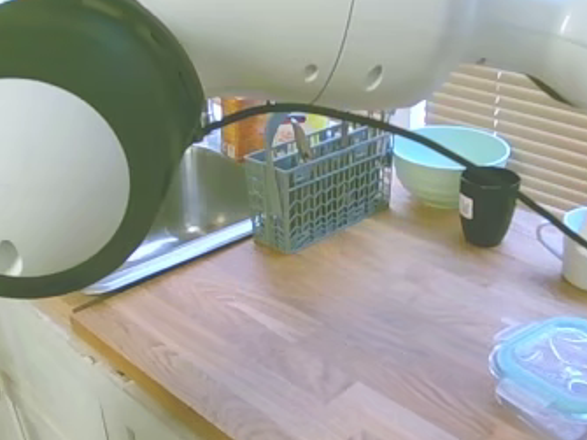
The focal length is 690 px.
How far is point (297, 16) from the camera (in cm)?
29.2
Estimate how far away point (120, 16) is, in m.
0.255
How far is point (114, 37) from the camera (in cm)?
24.6
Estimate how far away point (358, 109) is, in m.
0.349
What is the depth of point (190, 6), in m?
0.279
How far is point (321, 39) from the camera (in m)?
0.301
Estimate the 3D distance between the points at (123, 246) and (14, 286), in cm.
4.0
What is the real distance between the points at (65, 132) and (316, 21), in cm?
12.1
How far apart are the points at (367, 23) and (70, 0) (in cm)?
12.1
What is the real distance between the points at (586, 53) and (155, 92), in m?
0.325
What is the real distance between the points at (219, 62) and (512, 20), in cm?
24.8
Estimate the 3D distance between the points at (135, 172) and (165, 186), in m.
0.017
